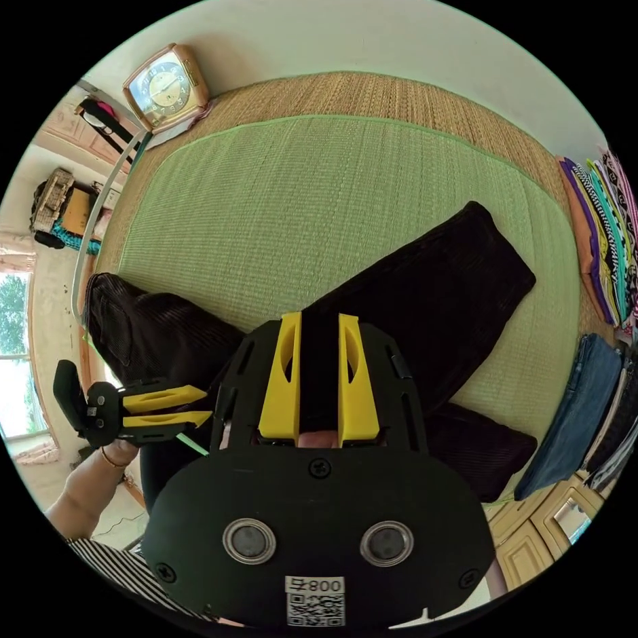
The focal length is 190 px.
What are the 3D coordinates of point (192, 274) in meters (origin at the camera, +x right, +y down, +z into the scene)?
(-0.236, -0.084, 0.303)

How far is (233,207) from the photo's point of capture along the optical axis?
0.948 ft

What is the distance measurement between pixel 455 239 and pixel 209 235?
1.345 feet

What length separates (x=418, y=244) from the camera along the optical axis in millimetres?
233

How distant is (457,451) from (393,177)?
44.6cm

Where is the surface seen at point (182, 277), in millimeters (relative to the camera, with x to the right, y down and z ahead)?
(-265, -82, 308)

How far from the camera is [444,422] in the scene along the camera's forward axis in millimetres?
212

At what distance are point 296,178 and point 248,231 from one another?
0.122 metres

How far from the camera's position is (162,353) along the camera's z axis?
273mm

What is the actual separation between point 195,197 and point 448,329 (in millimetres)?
527

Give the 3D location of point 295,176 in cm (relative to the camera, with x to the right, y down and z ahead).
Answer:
(-4.0, -24.1, 26.9)

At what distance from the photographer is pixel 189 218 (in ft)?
1.012

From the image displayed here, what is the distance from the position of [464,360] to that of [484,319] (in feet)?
0.223

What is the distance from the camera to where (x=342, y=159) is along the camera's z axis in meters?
0.255

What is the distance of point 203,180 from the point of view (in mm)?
305

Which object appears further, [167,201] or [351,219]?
[167,201]

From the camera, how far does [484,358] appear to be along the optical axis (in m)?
0.211

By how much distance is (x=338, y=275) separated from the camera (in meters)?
0.257

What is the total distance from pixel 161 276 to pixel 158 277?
0.42 inches
